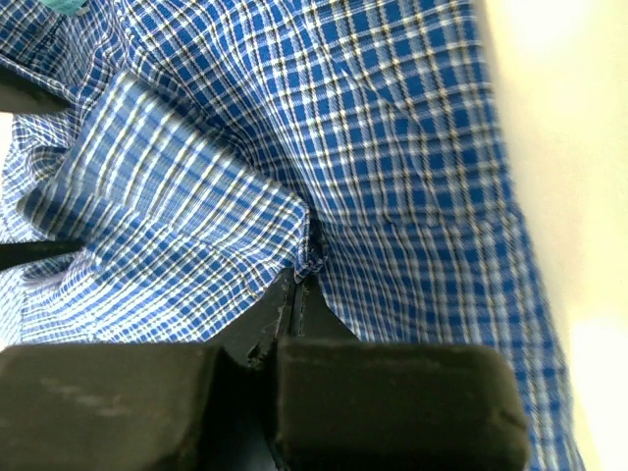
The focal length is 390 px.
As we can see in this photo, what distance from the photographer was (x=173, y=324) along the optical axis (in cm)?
17.4

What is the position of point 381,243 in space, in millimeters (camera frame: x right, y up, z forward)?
(21, -1, 120)

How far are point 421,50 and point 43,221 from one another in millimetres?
167

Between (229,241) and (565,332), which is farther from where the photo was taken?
(229,241)

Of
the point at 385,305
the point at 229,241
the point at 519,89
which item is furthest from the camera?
the point at 229,241

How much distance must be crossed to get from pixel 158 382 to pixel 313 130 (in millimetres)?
97

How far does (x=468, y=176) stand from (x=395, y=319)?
2.06 inches

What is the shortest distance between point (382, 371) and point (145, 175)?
0.457ft

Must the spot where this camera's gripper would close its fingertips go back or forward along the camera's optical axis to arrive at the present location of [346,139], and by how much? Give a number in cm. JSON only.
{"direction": "back", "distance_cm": 3.6}

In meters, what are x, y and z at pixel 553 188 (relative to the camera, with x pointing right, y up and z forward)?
(0.061, 0.013, 0.098)

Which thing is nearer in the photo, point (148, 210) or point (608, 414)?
point (608, 414)

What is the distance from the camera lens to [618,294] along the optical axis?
9.7cm

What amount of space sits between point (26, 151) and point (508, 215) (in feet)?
0.930

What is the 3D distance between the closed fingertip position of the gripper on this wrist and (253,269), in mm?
19

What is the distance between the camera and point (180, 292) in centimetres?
16.7

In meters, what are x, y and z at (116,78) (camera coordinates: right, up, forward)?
(-0.074, 0.060, 0.142)

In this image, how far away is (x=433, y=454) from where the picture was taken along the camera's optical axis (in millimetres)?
29

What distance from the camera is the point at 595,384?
107mm

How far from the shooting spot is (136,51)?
147 millimetres

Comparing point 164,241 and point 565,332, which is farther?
point 164,241

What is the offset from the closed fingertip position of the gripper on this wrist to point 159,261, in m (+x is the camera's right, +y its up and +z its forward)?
(-0.060, 0.007, 0.015)

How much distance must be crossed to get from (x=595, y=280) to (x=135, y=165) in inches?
6.07

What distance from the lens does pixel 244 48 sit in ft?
0.410

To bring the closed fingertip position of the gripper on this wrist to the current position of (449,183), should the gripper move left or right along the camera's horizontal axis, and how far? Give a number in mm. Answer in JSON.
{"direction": "right", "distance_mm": 42}

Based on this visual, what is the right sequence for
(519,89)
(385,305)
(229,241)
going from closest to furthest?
1. (519,89)
2. (385,305)
3. (229,241)

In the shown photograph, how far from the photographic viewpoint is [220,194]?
0.142 meters

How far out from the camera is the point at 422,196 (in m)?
0.106
